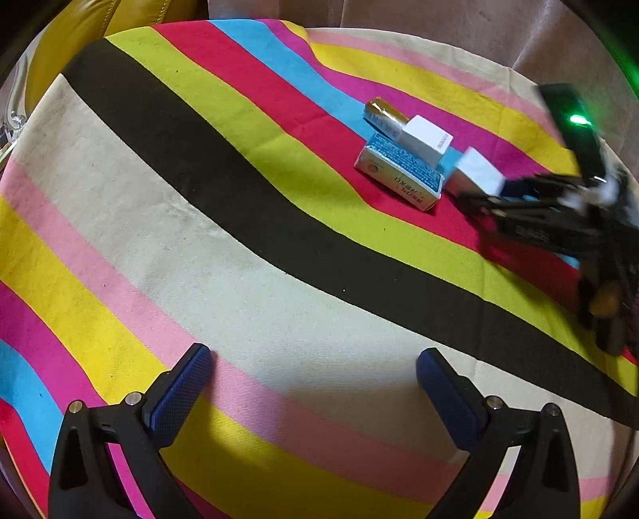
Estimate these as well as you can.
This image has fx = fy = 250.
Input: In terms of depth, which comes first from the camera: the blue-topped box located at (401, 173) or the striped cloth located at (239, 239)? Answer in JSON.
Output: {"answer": "striped cloth"}
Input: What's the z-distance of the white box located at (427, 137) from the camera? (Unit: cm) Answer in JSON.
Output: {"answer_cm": 17.5}
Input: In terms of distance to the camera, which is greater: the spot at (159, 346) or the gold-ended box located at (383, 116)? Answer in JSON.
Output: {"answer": "gold-ended box located at (383, 116)"}
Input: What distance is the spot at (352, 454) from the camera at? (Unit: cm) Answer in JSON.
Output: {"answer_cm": 8.9}
